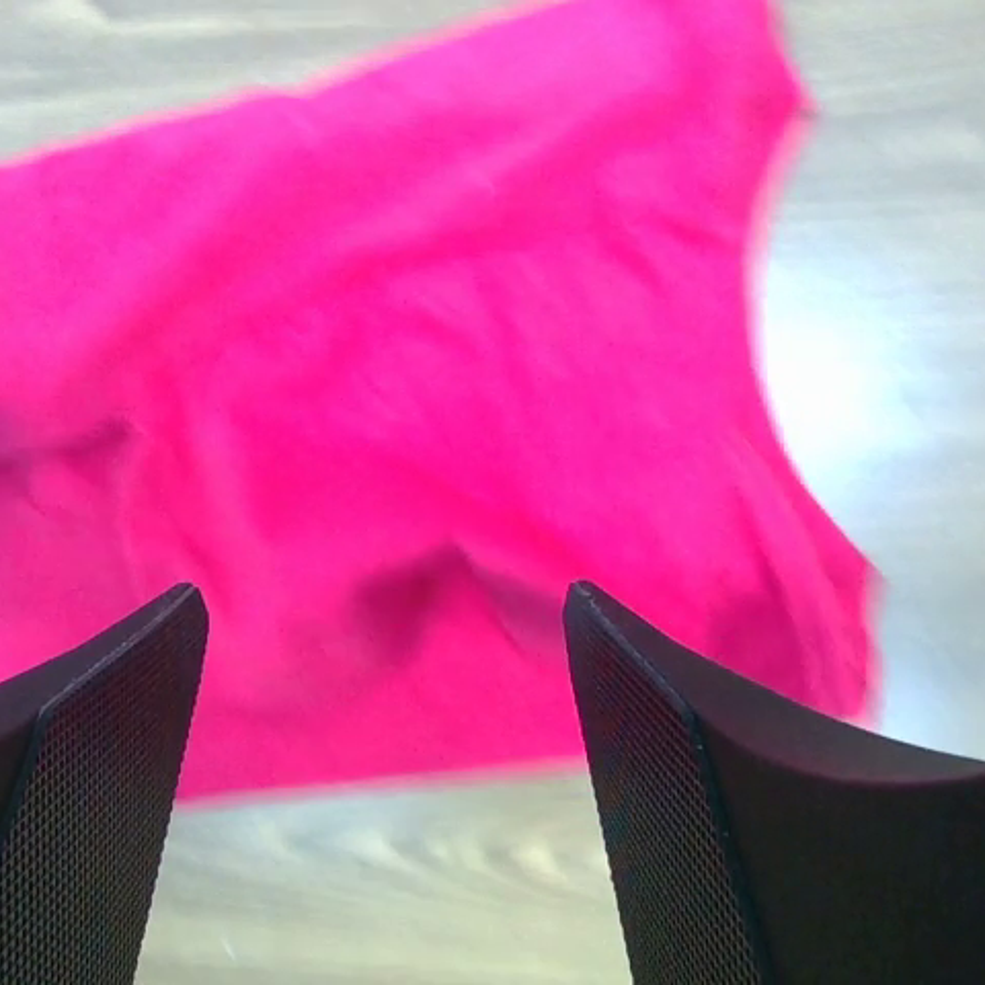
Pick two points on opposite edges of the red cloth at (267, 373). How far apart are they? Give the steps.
Actual size ≈ 21.3 cm
Edge pixels: (229, 105), (326, 780)
Size in pixels = √((326 − 229)² + (780 − 105)²) = 682 px
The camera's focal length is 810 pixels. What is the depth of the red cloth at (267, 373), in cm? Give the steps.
Depth = focal length × actual size ÷ size in pixels = 810 × 21.3 ÷ 682 = 25.3 cm
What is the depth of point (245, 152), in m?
0.243
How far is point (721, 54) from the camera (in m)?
0.225
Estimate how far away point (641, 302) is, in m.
0.229
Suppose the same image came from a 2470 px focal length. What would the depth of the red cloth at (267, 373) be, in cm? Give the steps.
Depth = focal length × actual size ÷ size in pixels = 2470 × 21.3 ÷ 682 = 77.1 cm
